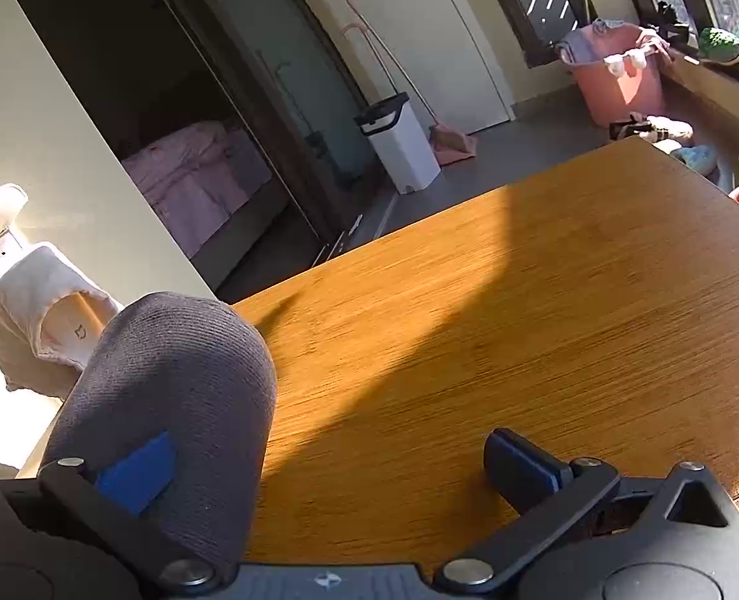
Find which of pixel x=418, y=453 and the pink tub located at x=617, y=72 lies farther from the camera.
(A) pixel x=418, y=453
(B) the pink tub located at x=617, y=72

B

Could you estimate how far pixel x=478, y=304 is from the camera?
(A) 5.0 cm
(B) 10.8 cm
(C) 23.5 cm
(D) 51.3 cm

C

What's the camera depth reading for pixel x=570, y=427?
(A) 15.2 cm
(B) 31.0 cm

A

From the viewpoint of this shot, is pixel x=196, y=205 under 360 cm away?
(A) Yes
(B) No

A

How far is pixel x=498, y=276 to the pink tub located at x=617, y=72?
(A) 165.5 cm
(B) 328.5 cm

A

